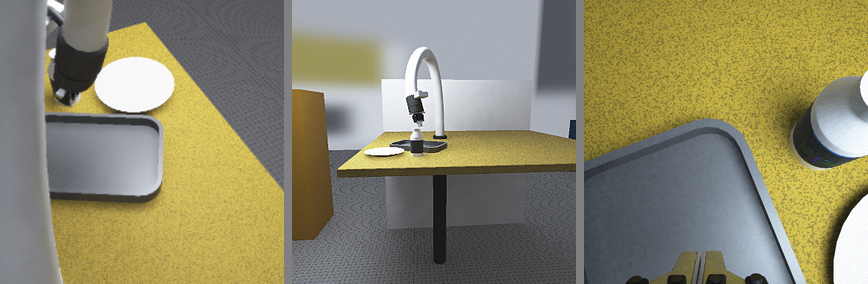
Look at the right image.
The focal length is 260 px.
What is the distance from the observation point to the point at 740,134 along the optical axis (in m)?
0.22

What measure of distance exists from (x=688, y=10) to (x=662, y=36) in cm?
4.1

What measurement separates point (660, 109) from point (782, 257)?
0.579 ft

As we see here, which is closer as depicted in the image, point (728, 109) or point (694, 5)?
point (728, 109)

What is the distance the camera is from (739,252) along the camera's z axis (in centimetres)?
22.0

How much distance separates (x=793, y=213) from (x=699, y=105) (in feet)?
0.44

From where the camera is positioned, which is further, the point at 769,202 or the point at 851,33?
the point at 851,33

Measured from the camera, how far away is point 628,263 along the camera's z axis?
0.22 metres

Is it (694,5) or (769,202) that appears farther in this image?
(694,5)

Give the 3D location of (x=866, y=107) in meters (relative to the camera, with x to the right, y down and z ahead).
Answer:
(0.072, -0.018, 0.132)

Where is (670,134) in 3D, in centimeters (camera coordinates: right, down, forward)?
(-4.8, -0.6, 22.3)

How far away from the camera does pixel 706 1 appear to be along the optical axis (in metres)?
0.28

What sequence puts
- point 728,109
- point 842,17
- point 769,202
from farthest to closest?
point 842,17
point 728,109
point 769,202

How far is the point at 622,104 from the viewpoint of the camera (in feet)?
0.85

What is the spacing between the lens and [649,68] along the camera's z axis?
267mm

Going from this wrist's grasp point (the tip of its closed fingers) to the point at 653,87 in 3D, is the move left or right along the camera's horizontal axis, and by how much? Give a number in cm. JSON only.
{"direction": "left", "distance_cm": 6.3}

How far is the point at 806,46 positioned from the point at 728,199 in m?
0.18

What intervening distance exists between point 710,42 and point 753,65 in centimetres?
5.3

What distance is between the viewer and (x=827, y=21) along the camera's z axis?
27.4 centimetres

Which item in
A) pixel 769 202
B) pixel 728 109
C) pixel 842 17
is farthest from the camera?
pixel 842 17

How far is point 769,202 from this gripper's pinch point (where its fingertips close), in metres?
0.10

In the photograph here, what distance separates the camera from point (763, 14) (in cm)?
27.8

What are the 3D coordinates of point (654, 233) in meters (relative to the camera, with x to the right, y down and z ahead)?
(-0.063, 0.080, 0.225)

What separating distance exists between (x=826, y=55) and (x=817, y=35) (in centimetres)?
2.5

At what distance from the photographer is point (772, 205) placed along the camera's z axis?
20.7 centimetres

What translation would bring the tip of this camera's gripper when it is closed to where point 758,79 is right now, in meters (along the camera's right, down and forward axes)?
(0.044, -0.120, 0.141)
